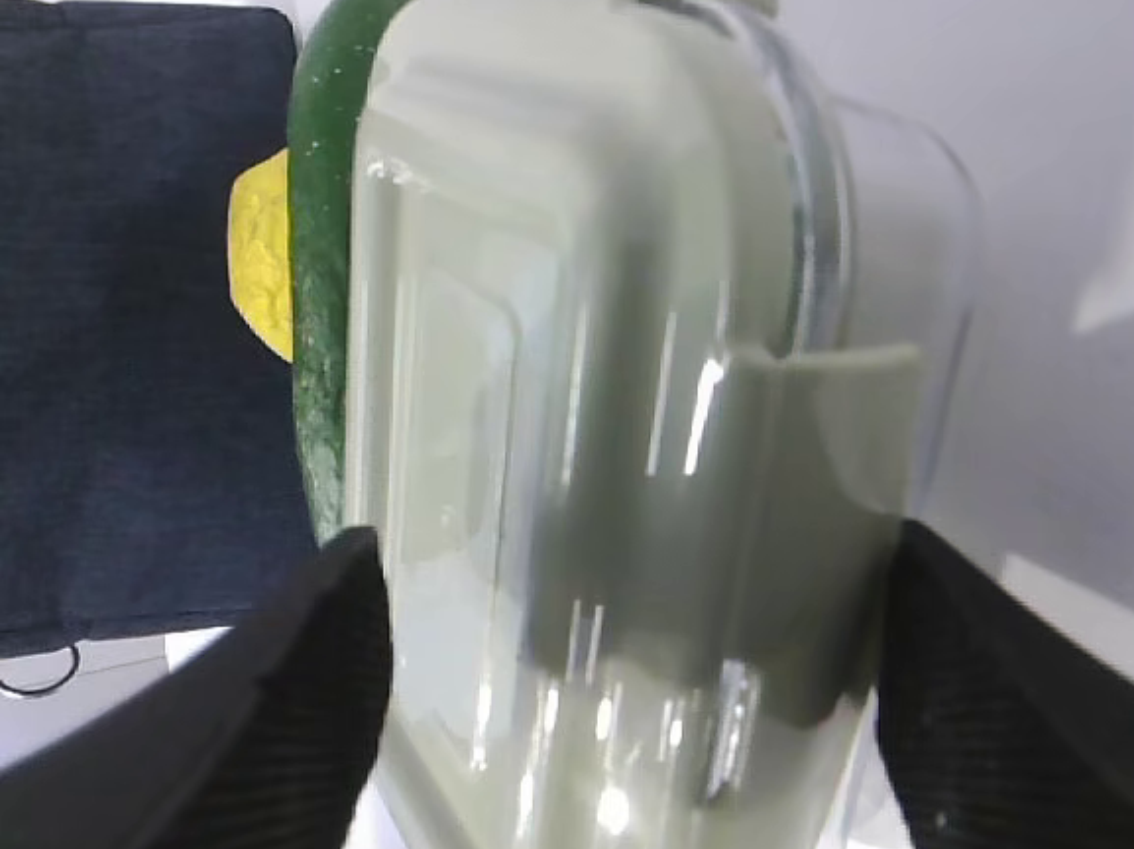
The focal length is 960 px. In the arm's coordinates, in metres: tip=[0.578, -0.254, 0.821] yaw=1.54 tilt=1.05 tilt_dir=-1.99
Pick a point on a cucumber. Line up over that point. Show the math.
Cucumber: pixel (339, 57)
Going straight down, the gripper lands at: (624, 589)
Offset right in the picture ≈ -0.141 m
Offset up in the picture ≈ 0.094 m
Picture right, in the arm's axes = (cos(yaw), sin(yaw)) = (cos(1.54), sin(1.54)) = (0.031, 1.000)
Picture up, in the arm's axes = (-sin(yaw), cos(yaw)) = (-1.000, 0.031)
Move = offset right * picture right + offset up * picture up = -0.141 * (0.031, 1.000) + 0.094 * (-1.000, 0.031) = (-0.098, -0.138) m
Goal = tip + move = (0.578, -0.254) + (-0.098, -0.138) = (0.480, -0.392) m
Distance to move = sqrt((-0.098)^2 + (-0.138)^2) = 0.169 m
Lined up before the move (within 0.02 m)? 0.169 >= 0.02, so no
